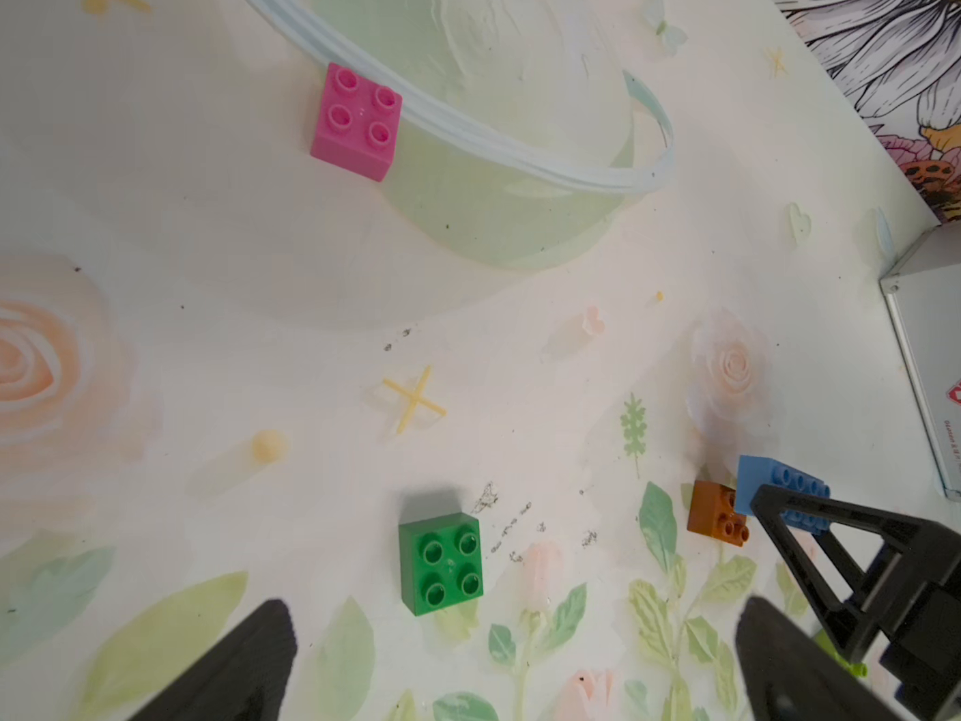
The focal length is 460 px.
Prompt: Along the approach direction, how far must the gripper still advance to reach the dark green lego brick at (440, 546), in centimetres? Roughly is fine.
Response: 8 centimetres.

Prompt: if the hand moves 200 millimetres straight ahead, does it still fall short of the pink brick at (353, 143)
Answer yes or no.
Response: No.

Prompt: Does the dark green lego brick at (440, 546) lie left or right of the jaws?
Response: Left.

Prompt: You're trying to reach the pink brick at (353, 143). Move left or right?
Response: Left.

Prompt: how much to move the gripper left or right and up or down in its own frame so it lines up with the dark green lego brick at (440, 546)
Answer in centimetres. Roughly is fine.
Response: Left by 3 centimetres; down by 6 centimetres.

